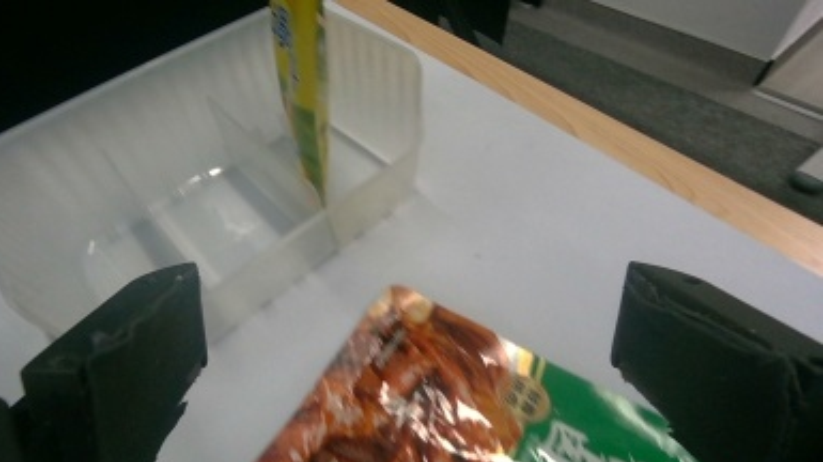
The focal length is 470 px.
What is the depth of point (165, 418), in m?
0.075
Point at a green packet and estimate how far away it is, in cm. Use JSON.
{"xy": [443, 422], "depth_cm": 22.0}
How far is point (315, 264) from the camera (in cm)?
29.2
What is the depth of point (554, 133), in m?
0.347
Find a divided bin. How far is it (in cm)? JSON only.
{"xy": [144, 180], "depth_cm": 32.2}
